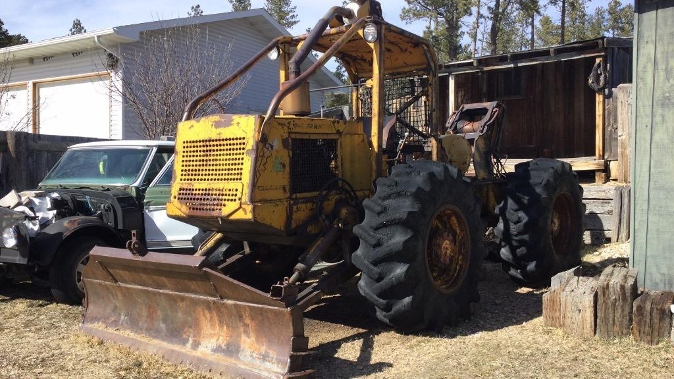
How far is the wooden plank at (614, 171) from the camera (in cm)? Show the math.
Opposite edges: (613, 160), (613, 180)
Physical size ~ 32.7 cm
Size in pixels = 180 - 160 = 20 px
Focal length ~ 640 px
Depth = focal length * physical size / size in pixels = 640 * 32.7 / 20 = 1046.4 cm
